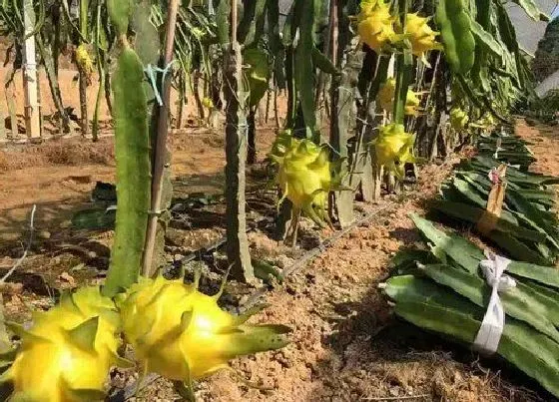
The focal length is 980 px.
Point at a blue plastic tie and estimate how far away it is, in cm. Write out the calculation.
Pixel: (153, 78)
Opposite edges: (158, 67), (158, 104)
Size in the image = 104 − 67 = 37 px
Physical size ≈ 4.5 cm
Distance from the camera = focal length × physical size / size in the image = 980 × 4.5 / 37 = 119.2 cm
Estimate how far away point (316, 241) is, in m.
2.04
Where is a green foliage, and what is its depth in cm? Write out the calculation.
Pixel: (130, 172)
Opposite edges: (126, 287), (132, 50)
Size in the image = √((132 − 126)² + (287 − 50)²) = 237 px
Physical size ≈ 25.4 cm
Distance from the camera = focal length × physical size / size in the image = 980 × 25.4 / 237 = 105.0 cm
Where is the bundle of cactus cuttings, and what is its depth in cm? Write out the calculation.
Pixel: (504, 203)
Opposite edges: (458, 165), (558, 249)
Size in the image = √((558 − 458)² + (249 − 165)²) = 131 px
Physical size ≈ 32.5 cm
Distance from the camera = focal length × physical size / size in the image = 980 × 32.5 / 131 = 243.1 cm
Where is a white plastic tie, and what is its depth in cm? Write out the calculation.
Pixel: (494, 304)
Opposite edges: (488, 353), (498, 255)
Size in the image = √((498 − 488)² + (353 − 255)²) = 99 px
Physical size ≈ 15.8 cm
Distance from the camera = focal length × physical size / size in the image = 980 × 15.8 / 99 = 156.4 cm
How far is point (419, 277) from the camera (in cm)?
171.1
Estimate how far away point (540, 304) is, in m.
1.65
